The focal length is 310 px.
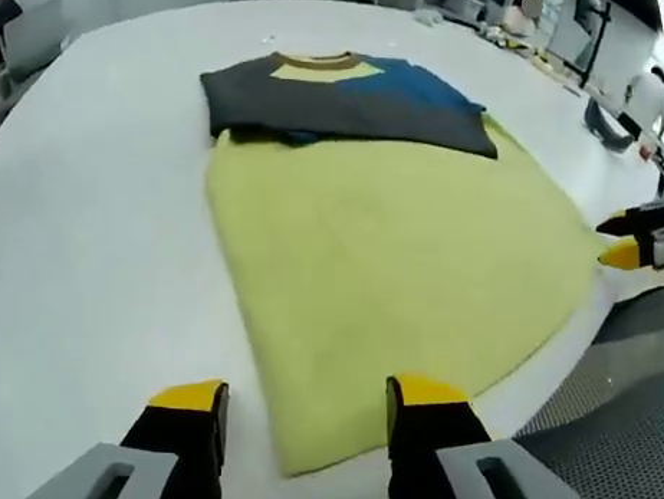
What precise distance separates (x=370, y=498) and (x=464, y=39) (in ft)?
3.884

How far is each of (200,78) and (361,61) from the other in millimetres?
228

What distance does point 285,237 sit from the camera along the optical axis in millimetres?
180

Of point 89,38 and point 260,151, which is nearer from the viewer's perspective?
point 260,151

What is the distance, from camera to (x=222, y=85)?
287 mm

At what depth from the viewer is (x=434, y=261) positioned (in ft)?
0.620

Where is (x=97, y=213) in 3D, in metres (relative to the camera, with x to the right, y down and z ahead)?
(-0.165, -0.025, 0.167)

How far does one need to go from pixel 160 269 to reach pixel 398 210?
0.522 feet

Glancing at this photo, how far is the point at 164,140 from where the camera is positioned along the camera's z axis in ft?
0.729

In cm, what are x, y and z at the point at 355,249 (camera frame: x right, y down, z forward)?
(1.4, 0.0, 18.3)

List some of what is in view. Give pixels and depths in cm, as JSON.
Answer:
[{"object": "folded dark-grey-and-blue shirt", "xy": [335, 102], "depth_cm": 28.4}, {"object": "white table", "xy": [74, 217], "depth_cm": 16.1}, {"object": "yellow fabric template", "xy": [397, 253], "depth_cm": 18.7}]

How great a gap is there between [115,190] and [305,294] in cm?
16.1

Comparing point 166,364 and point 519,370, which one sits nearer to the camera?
point 166,364

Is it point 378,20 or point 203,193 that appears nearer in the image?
point 203,193

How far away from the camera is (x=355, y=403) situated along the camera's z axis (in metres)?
0.132

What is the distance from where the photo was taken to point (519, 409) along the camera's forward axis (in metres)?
0.138

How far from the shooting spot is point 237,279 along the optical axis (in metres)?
0.159

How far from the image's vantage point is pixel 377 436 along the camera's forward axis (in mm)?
123
